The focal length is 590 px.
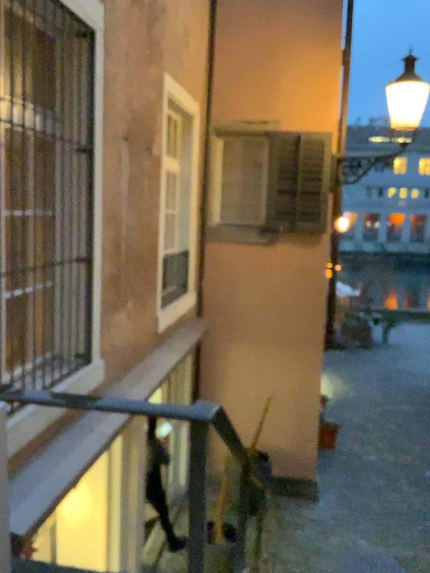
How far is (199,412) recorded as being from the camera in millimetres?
1179

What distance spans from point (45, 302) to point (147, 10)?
8.86 feet

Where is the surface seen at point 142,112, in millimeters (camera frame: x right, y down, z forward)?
(-593, -1412, 4799)

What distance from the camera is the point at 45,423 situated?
336 centimetres

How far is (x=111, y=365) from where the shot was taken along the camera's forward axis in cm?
446

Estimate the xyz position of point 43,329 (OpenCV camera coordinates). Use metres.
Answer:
(-0.95, 0.24, 3.25)

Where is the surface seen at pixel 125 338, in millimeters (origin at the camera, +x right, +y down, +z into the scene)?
(-713, 412, 4728)

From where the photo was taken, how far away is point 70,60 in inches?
135

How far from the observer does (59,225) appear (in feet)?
11.1

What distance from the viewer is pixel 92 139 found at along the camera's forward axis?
12.4ft

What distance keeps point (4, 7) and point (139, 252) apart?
2.54 metres

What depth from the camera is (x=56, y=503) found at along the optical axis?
2813 mm

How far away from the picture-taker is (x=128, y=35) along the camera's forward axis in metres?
4.32

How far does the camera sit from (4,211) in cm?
285
